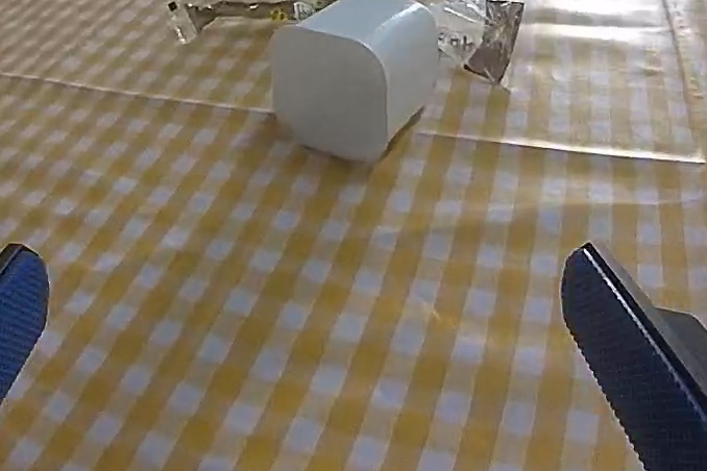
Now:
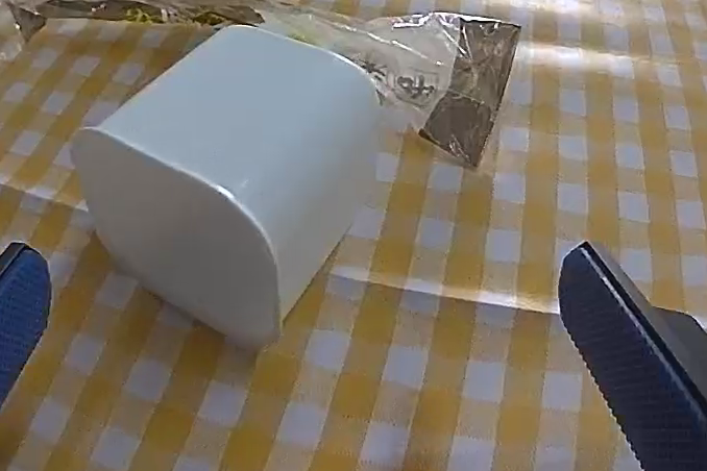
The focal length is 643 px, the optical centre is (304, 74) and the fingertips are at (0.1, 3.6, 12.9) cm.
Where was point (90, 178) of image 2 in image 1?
[279, 62]
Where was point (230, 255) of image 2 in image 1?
[362, 87]
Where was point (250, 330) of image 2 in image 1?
[368, 153]
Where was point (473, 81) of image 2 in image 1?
[497, 35]
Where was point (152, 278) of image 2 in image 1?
[306, 135]
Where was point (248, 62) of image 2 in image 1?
[367, 6]
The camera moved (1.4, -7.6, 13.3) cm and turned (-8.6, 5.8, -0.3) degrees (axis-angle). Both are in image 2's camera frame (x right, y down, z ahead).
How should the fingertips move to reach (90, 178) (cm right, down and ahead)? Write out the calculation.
Same point in image 1: (279, 62)
Lens distortion: small
Corrected for the turn = (279, 62) rotated by (8.6, -5.8, 0.3) degrees = (213, -37)
Parallax in y = -37 - 178 = -215 px
Pixels from centre = -37 - 74 = -111 px
Depth = (focal length * move down - pixels from centre * move ahead) / parallax = (643 * (-7.6) - (-111) * 13.3) / (-215) = (-4886.8 - (-1476.3)) / (-215) = -3410.5 / (-215) = 15.9 cm
Right of the camera: about -5.6 cm
Down from the camera: about 2.7 cm
From the fingertips = (right, down, depth) - fingertips = (-5.6, 2.7, 15.9) - (0.1, 3.6, 12.9) = (-5.7, -0.9, 3.0) cm
Between the fingers? no
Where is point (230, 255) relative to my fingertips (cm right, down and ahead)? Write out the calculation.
Same point in image 1: (362, 87)
Lens distortion: small
Corrected for the turn = (362, 87) rotated by (8.6, -5.8, 0.3) degrees = (297, -10)
Parallax in y = -10 - 255 = -265 px
Pixels from centre = -10 - 74 = -84 px
Depth = (focal length * move down - pixels from centre * move ahead) / parallax = (643 * (-7.6) - (-84) * 13.3) / (-265) = (-4886.8 - (-1117.2)) / (-265) = -3769.6 / (-265) = 14.2 cm
Right of the camera = (x - centre x) * depth / focal length = (230 - 304) * 14.2 / 643 = -1.6 cm
Down from the camera = (y - centre y) * depth / focal length = (255 - 74) * 14.2 / 643 = 4.0 cm
From the fingertips = (right, down, depth) - fingertips = (-1.6, 4.0, 14.2) - (0.1, 3.6, 12.9) = (-1.7, 0.4, 1.3) cm
Between the fingers? maybe
